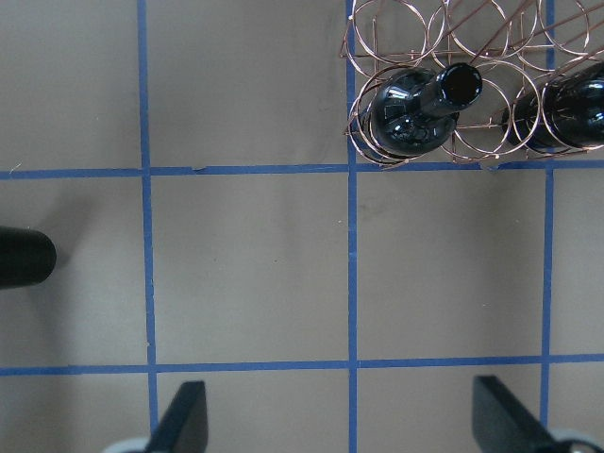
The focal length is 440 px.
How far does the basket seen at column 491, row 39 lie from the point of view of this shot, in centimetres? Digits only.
51.0

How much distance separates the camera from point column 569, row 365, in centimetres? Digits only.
54.2

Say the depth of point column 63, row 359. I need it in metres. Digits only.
0.531

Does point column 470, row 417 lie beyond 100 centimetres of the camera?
no

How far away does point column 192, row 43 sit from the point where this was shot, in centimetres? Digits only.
50.9

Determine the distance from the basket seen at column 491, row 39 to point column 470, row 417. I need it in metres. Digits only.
0.461

